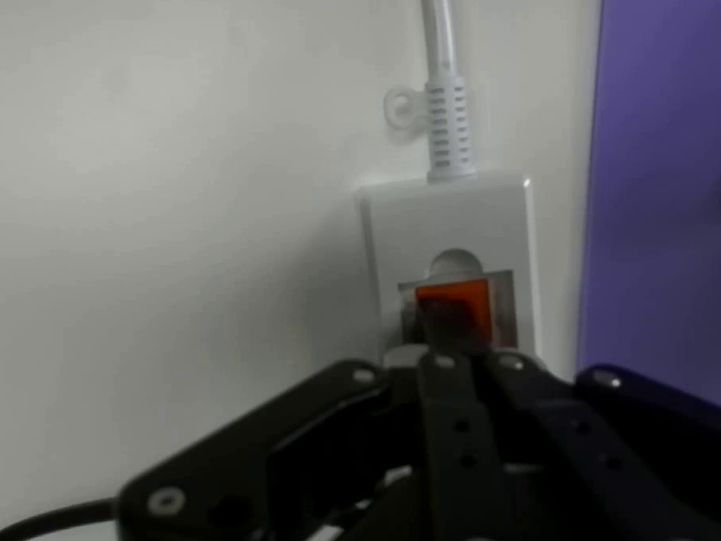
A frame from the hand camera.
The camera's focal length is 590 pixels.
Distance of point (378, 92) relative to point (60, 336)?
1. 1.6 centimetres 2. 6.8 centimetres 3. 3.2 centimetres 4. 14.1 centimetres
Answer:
4
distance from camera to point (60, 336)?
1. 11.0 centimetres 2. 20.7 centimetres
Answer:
2
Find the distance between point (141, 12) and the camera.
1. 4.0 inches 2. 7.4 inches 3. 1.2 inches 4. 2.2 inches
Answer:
2
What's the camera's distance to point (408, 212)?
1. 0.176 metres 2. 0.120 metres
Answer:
1
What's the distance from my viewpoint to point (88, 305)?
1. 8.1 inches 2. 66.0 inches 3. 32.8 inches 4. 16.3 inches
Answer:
1
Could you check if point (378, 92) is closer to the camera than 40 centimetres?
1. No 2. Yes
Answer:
2
